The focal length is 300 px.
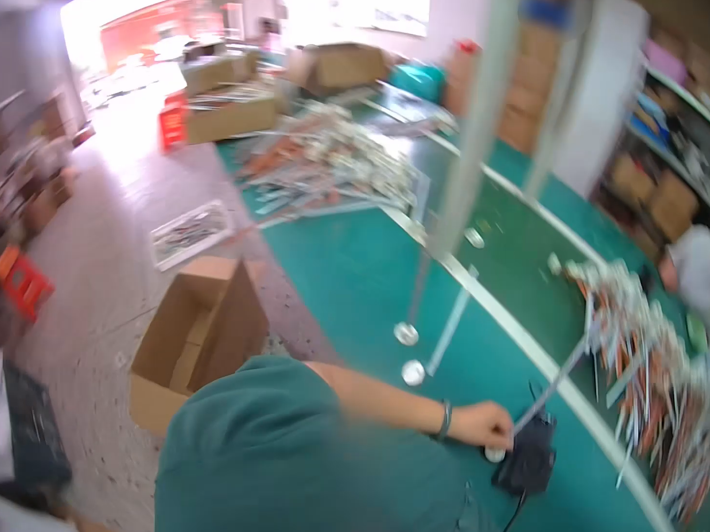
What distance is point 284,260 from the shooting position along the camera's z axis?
0.67 meters

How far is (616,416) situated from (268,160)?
112.9cm

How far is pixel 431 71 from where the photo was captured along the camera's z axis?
82.18 inches

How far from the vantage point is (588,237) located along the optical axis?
0.73 metres

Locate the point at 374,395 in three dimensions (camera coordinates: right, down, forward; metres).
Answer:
(0.025, 0.164, 0.354)

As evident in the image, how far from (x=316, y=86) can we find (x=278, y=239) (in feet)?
3.46

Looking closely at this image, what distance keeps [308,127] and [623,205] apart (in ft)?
5.74

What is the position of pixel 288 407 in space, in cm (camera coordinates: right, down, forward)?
(-5.0, 10.6, 20.2)

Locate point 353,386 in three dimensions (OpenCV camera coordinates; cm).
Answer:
(-0.2, 15.2, 35.4)

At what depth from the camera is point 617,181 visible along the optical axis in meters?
1.10

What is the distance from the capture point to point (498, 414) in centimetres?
36.3

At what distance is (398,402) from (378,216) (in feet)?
1.58

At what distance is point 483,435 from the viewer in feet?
1.18

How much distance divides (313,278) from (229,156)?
2.171 feet

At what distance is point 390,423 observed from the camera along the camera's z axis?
0.35 meters

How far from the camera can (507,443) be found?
36.7 centimetres

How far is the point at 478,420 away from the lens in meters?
0.36
